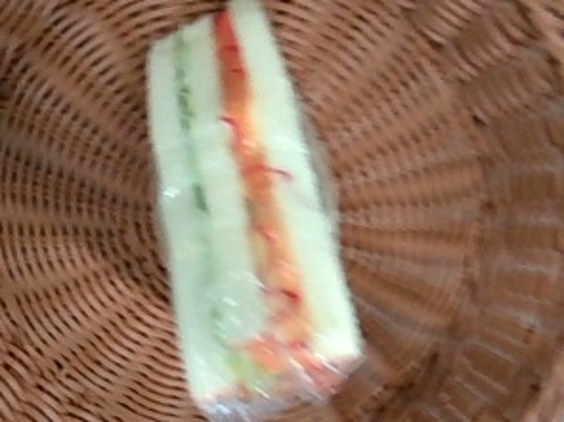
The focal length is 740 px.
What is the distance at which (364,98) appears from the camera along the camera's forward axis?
30.4 centimetres

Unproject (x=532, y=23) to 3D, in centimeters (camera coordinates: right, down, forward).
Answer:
(8.6, -6.5, 26.5)

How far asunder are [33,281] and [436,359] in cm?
17.8

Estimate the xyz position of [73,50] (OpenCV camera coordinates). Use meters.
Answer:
(-0.085, -0.066, 0.297)

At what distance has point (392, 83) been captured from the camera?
0.996 feet

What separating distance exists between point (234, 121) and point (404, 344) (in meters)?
0.14

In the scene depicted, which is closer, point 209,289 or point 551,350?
point 209,289

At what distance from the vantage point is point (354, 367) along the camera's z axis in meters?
0.33

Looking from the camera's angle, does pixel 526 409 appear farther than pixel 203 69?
Yes

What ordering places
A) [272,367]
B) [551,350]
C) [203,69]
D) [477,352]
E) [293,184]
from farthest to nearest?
[477,352] → [551,350] → [203,69] → [293,184] → [272,367]

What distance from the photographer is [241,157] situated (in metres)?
0.24

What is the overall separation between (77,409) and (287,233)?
6.36 inches

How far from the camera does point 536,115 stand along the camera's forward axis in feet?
0.94

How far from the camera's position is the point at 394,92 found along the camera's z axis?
1.002 ft

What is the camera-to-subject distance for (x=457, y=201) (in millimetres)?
315

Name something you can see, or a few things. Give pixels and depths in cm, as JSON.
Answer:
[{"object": "wrapped sandwich", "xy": [249, 212], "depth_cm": 22.8}, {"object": "basket", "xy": [6, 52], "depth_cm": 29.3}]

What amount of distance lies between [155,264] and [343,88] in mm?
107

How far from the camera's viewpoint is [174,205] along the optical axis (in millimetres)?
239
